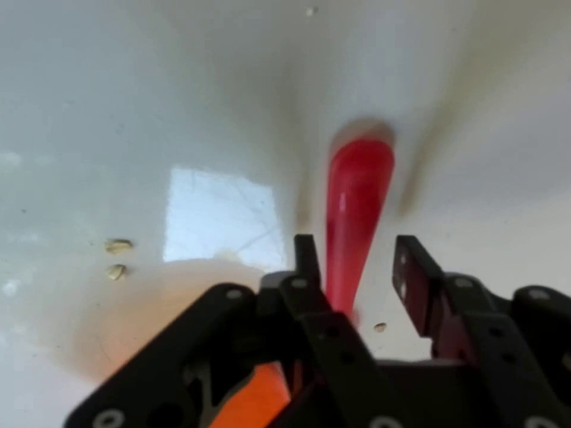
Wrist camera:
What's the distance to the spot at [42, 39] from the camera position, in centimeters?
11.0
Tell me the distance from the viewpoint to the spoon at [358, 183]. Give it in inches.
5.9
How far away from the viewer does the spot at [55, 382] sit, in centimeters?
23.8
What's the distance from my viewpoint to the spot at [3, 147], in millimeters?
130
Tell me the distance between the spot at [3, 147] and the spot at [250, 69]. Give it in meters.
0.078
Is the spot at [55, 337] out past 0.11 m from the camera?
yes
